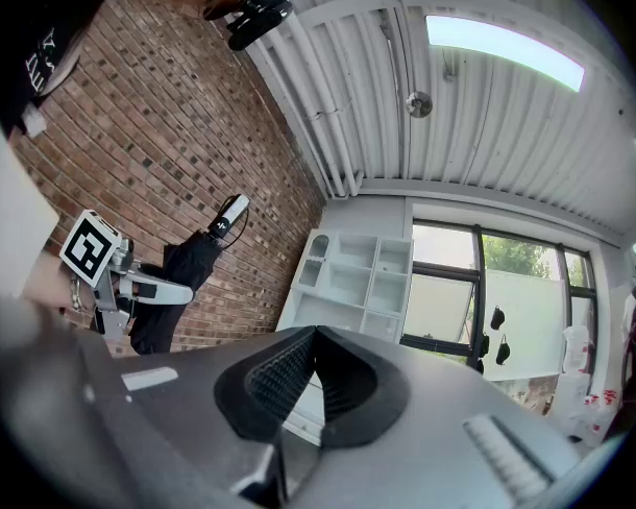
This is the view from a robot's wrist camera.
Please report the distance between the lens and the spot at (217, 224).
0.8 feet
Depth of the umbrella at (185, 268) from the viewer?
0.6 feet
Find the distance between the spot at (384, 289) and the camera.
4.5 feet
Roughly how far is the spot at (217, 224) from the spot at (384, 289) in the actual scene?
4.6 feet
Ranking the spot at (437, 319) and the spot at (382, 125) by distance from the camera, which comes out farther?
the spot at (437, 319)
Can you tell me which is farther away, the spot at (186, 282) or the spot at (313, 203)?
the spot at (313, 203)
Please tell me the depth of the spot at (415, 198) as seen from the camera.
5.6 feet
